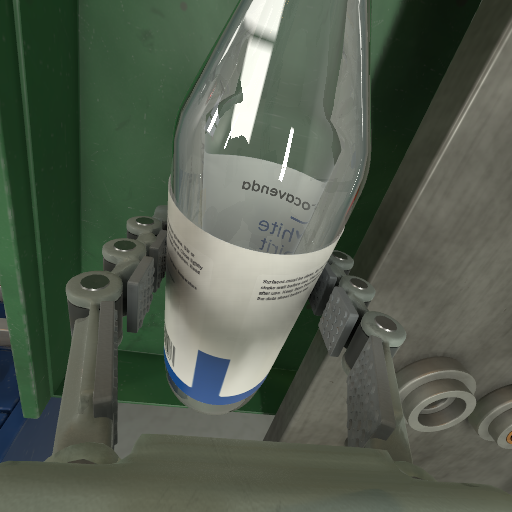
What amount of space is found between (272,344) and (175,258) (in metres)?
0.060

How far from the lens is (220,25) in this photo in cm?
26.6

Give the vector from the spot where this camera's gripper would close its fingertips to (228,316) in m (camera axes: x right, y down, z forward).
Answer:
(-0.003, 0.026, -0.039)

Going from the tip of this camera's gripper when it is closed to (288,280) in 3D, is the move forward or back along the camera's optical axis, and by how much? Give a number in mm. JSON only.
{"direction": "back", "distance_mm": 50}

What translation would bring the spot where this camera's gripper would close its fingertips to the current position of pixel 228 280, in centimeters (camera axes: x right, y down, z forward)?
(-0.2, 1.1, -5.1)

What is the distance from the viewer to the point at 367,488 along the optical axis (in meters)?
0.041

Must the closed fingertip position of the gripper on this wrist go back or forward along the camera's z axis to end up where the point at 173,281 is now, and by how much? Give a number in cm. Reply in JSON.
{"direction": "back", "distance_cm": 3.0}

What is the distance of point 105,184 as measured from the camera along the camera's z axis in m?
0.327

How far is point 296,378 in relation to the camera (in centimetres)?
33.4

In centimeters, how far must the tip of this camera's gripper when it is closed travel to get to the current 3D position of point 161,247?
4.5

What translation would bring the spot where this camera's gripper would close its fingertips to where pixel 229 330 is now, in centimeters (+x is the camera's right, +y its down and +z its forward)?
(-0.4, 3.3, -3.4)

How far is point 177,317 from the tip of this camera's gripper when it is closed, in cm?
4.6

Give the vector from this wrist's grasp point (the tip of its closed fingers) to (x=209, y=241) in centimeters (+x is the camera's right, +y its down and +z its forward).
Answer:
(-0.8, -0.2, -5.8)

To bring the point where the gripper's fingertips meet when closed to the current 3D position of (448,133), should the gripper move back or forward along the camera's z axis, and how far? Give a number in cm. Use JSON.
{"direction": "forward", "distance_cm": 3.5}

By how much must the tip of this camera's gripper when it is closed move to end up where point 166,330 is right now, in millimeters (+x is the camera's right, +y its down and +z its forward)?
(-40, 42, 3)

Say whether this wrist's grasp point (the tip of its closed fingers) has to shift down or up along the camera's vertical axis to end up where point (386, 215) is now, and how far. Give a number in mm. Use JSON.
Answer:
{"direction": "up", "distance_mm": 30}

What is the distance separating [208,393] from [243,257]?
0.100 m

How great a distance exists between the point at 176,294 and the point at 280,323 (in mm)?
46

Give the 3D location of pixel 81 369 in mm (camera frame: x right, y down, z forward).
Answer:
(-41, 26, 67)

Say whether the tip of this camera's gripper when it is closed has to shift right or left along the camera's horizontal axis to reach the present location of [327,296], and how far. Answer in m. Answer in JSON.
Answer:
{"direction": "right", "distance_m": 0.039}
